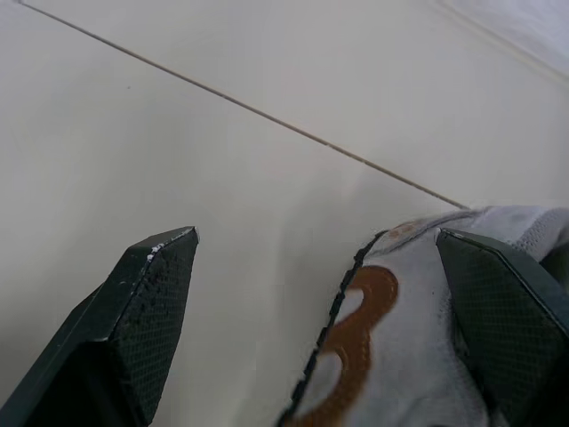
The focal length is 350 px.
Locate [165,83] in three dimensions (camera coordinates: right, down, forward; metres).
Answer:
(-0.054, -0.058, 0.156)

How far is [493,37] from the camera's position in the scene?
0.204m

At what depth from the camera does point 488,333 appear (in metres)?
0.075

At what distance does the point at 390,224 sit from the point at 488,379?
0.082 meters

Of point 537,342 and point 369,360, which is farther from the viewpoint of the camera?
point 369,360

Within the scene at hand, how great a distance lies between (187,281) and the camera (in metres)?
0.091

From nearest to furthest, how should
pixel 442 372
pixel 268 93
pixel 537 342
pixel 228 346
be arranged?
1. pixel 537 342
2. pixel 442 372
3. pixel 228 346
4. pixel 268 93

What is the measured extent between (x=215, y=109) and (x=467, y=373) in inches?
5.29

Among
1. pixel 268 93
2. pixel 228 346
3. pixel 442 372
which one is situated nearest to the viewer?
pixel 442 372

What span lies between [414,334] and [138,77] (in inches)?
5.90

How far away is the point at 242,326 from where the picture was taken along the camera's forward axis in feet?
0.400

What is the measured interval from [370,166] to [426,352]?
3.55 inches

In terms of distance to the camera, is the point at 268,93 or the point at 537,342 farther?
the point at 268,93

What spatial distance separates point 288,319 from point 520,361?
75mm

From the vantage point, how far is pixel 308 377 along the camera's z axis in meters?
0.121

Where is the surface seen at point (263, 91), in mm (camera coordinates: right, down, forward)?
(-11, -57, 165)

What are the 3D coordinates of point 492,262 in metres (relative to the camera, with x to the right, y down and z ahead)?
(0.045, 0.011, 0.075)

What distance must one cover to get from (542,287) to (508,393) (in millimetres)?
22

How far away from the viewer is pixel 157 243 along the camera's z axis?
0.258ft

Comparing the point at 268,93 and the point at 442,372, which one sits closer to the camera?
the point at 442,372

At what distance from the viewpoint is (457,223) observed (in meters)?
0.116

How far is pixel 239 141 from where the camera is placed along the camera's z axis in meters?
0.152

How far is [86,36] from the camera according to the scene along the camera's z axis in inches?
6.20
